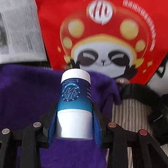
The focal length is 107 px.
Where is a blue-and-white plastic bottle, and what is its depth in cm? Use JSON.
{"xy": [75, 103], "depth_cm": 9.1}
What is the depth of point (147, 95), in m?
0.18
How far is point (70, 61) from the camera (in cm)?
20.0
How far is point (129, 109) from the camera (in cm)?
19.2
